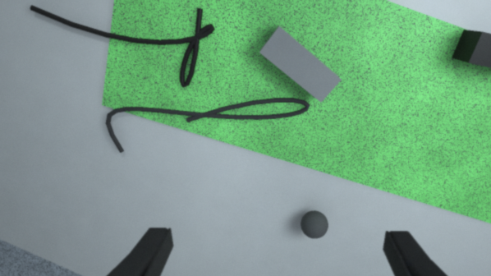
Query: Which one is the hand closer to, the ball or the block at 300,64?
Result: the block
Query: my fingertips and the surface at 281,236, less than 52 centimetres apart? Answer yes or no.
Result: yes
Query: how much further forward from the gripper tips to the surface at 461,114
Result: 28.6 centimetres
